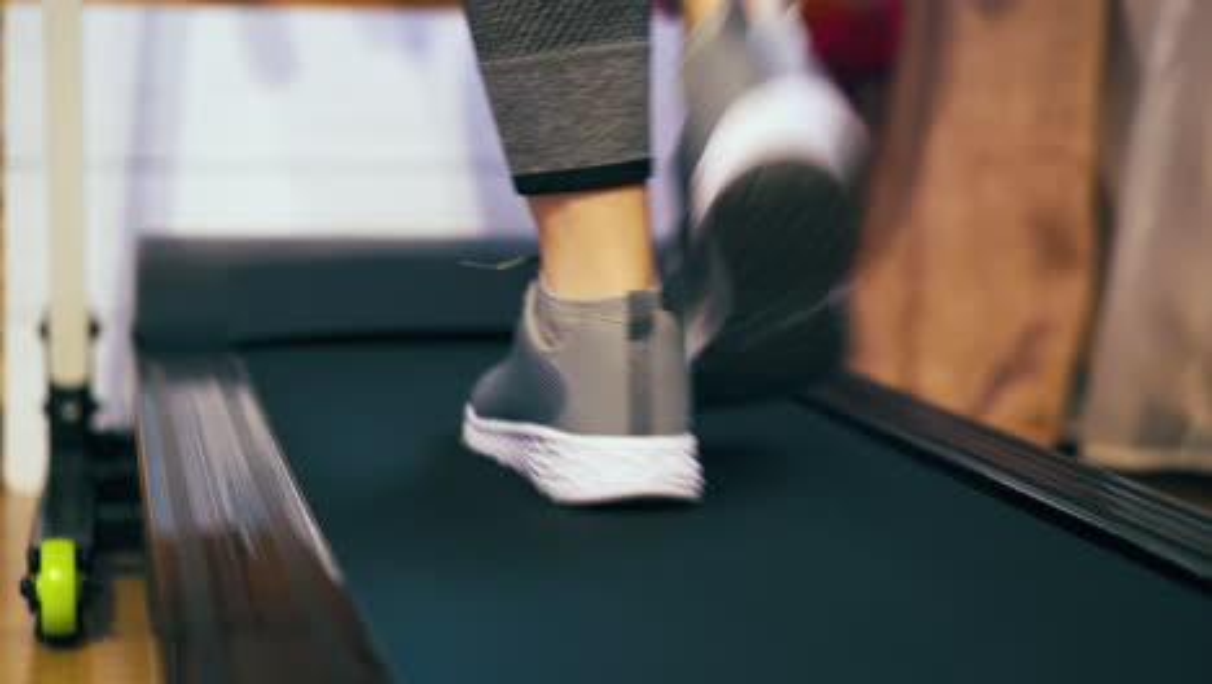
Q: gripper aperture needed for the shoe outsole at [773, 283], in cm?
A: About 10.8 cm.
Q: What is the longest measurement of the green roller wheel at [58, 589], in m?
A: About 0.072 m.
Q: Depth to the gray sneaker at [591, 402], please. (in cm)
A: About 126.2 cm.
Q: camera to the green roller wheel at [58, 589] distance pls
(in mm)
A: About 1368 mm.
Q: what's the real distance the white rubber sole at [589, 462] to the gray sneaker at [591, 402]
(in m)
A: About 0.040 m.
